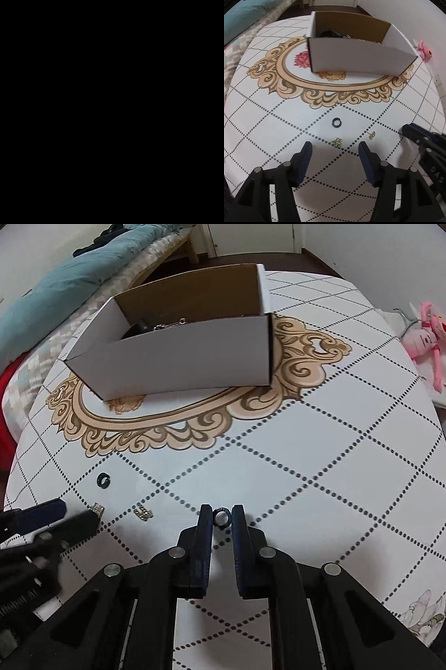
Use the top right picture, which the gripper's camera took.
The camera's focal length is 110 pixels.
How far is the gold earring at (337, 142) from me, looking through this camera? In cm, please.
about 13.6 cm
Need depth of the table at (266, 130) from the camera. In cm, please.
about 12.9 cm
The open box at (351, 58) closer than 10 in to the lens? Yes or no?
yes
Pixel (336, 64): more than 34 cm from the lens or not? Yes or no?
no
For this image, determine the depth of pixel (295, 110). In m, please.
about 0.143 m
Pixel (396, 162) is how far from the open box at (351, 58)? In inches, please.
about 7.0 in
